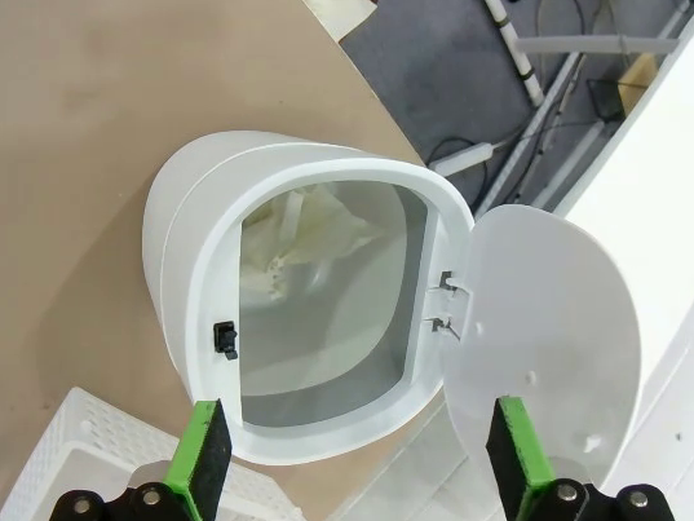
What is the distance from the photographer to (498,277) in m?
0.179

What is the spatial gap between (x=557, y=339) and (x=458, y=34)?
1.473 meters

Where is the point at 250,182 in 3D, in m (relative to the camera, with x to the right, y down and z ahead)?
(-0.032, -0.025, 0.151)

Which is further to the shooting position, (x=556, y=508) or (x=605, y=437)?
(x=605, y=437)

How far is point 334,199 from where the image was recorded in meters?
0.249

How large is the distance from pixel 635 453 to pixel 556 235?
4.318 feet

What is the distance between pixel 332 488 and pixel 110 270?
0.966ft

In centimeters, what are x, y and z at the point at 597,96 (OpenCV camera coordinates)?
(110.6, -74.4, 180.4)

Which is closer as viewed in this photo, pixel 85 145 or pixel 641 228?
pixel 85 145

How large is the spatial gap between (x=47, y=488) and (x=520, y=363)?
0.811 feet

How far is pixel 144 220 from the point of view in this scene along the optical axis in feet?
0.833

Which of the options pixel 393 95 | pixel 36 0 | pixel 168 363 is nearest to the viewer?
pixel 36 0

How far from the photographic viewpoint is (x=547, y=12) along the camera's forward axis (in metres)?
1.529

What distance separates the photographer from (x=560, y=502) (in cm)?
8.0

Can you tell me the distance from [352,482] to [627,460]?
107.6 cm

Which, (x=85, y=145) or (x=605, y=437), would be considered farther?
(x=85, y=145)

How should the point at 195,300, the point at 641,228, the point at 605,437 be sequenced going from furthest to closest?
1. the point at 641,228
2. the point at 195,300
3. the point at 605,437

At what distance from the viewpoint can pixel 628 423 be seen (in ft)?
0.362

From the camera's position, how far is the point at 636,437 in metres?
1.101

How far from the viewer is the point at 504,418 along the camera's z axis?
0.115m

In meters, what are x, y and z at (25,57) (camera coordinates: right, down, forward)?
(-0.175, -0.111, 0.195)

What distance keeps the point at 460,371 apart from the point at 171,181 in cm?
16.5

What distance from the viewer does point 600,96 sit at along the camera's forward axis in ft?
5.952
